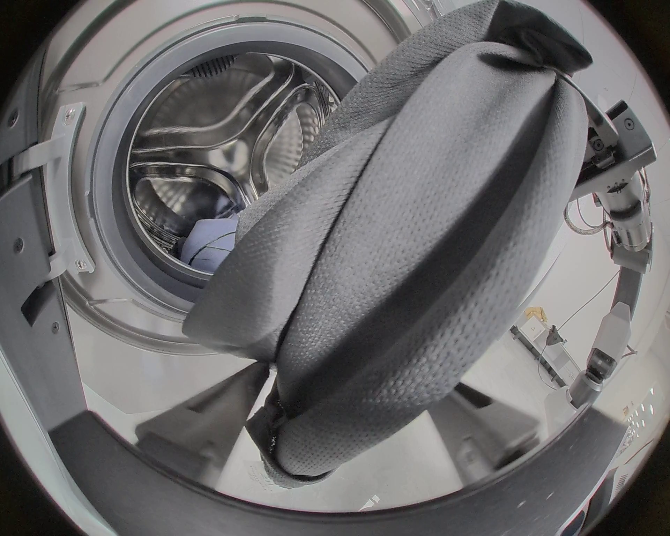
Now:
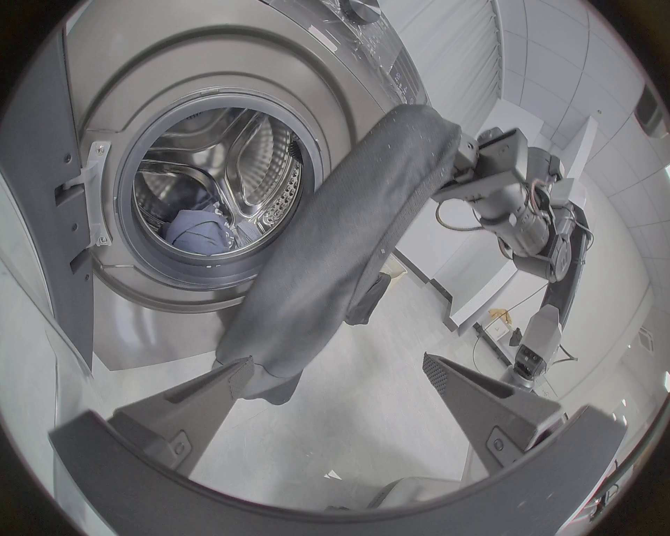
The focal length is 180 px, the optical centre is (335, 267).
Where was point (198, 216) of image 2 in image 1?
[220, 226]
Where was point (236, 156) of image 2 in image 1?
[261, 156]
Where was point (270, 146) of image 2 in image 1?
[301, 142]
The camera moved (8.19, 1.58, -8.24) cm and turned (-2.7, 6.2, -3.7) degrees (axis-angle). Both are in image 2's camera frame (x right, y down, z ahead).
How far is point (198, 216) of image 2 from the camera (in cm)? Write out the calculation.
Same point in image 1: (220, 226)
Lens distortion: too large to triangulate
Estimated depth ≈ 31.9 cm
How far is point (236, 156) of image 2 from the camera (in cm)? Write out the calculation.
Same point in image 1: (261, 156)
Lens distortion: too large to triangulate
Estimated depth ≈ 40.2 cm
